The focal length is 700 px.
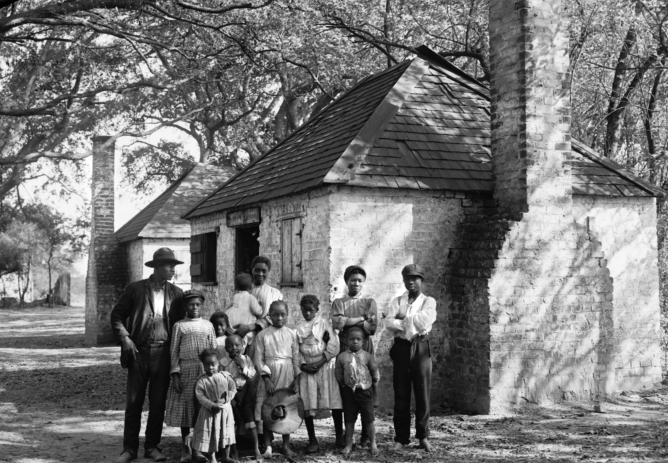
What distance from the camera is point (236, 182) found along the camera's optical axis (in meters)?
14.9

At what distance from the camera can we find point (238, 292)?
27.9 feet

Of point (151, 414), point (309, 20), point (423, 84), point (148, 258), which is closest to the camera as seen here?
point (151, 414)

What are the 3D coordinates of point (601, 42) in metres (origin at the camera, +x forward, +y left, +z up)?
(17.50, -6.58, 4.67)

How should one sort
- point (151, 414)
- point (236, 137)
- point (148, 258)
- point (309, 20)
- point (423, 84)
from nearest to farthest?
1. point (151, 414)
2. point (423, 84)
3. point (309, 20)
4. point (148, 258)
5. point (236, 137)

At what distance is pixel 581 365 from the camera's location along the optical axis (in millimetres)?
10170

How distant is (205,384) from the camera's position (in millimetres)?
6996

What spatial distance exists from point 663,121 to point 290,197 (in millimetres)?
10790

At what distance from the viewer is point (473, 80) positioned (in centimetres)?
1291

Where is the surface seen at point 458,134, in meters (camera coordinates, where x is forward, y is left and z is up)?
(11.47, -2.03, 1.58)

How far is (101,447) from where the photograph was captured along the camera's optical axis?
26.3 feet

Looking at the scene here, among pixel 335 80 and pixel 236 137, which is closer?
pixel 335 80

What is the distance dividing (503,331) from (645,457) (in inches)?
116

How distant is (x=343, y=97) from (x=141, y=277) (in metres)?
10.4

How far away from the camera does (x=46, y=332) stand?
27.2 m

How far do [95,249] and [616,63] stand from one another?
53.0 ft

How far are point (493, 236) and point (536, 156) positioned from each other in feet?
4.36

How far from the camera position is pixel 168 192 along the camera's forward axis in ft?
81.3

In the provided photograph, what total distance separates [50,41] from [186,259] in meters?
8.10

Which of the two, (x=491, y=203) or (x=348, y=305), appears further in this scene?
(x=491, y=203)

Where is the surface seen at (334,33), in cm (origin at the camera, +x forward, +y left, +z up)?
(1951, -1, 552)

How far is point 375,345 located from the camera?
32.8 ft

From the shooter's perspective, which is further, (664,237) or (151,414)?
(664,237)
